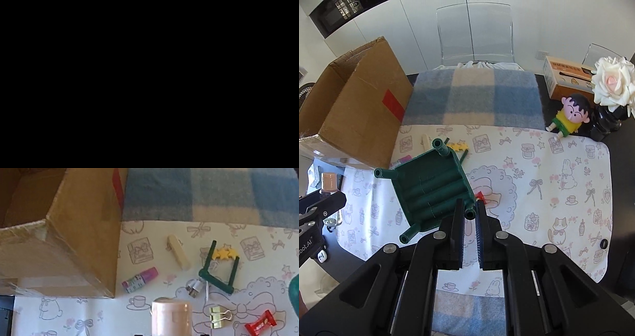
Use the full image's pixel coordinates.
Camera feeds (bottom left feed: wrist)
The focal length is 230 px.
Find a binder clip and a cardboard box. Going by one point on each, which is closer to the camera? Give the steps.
Binder clip: pixel (219, 316), depth ≈ 34.0 cm
Cardboard box: pixel (16, 200), depth ≈ 39.5 cm
Comparison: 34.0 < 39.5
Answer: binder clip
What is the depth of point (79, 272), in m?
0.23
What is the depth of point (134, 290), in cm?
35.4
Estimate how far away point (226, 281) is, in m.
0.36
